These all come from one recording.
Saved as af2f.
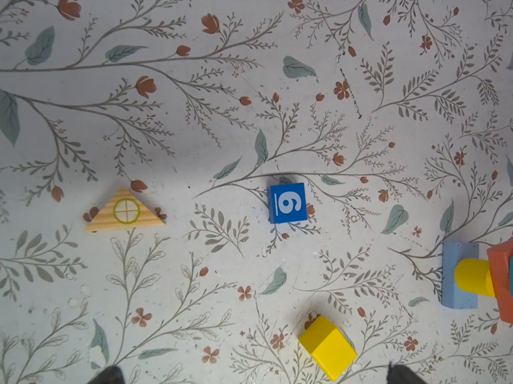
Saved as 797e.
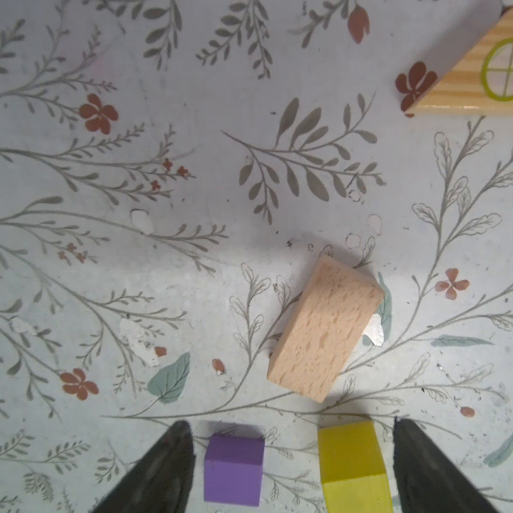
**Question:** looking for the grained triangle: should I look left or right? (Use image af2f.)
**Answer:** left

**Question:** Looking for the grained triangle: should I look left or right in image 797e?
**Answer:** right

